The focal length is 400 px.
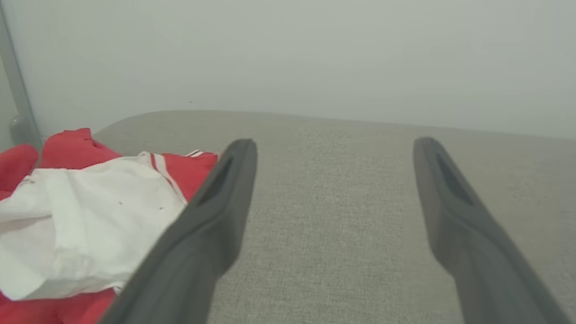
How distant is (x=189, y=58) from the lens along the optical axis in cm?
70.9

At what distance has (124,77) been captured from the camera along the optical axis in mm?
760

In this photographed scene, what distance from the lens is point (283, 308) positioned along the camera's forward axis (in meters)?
0.264

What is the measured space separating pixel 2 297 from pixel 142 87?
56.9 cm

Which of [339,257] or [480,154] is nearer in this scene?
[339,257]

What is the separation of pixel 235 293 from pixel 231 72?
49.6 cm

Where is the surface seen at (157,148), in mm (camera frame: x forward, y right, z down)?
(456, -140, -16)

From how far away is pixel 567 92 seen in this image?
58.3cm

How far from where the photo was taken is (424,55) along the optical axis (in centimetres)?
61.0

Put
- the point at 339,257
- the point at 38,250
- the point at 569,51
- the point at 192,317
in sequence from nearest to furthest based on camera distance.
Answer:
the point at 192,317 → the point at 38,250 → the point at 339,257 → the point at 569,51

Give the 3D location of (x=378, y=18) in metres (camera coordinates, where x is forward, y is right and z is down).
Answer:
(0.598, 0.140, -0.227)

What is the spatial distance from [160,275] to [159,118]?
499 millimetres

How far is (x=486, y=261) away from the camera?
6.6 cm

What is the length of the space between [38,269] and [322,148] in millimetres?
270

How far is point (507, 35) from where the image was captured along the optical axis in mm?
563

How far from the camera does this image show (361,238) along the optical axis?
309 millimetres

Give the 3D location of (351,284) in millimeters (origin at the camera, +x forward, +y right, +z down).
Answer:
(275, 43, 82)

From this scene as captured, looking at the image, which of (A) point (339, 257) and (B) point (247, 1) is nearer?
(A) point (339, 257)

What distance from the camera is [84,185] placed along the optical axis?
0.290 meters

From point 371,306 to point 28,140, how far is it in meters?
0.826

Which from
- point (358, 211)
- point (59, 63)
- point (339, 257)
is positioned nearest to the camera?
point (339, 257)

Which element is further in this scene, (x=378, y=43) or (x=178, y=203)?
(x=378, y=43)

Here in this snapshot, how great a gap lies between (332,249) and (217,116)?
0.963ft
